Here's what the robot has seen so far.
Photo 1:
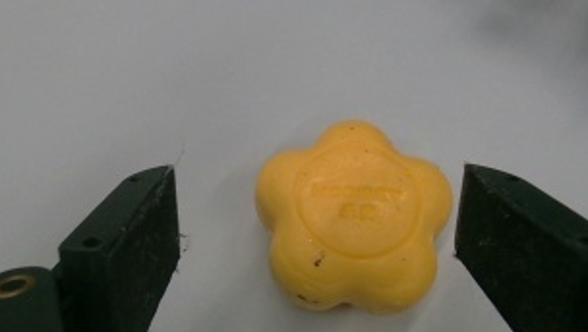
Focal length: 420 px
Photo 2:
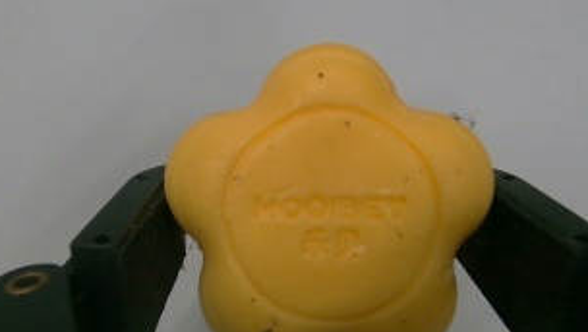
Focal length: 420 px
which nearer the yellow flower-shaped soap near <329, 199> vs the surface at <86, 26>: The yellow flower-shaped soap near <329, 199>.
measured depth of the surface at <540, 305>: 3 in.
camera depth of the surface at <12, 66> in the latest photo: 7 in.
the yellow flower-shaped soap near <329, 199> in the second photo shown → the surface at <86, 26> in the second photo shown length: 7 in.
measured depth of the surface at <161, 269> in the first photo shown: 3 in.
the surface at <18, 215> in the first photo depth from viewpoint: 6 in.
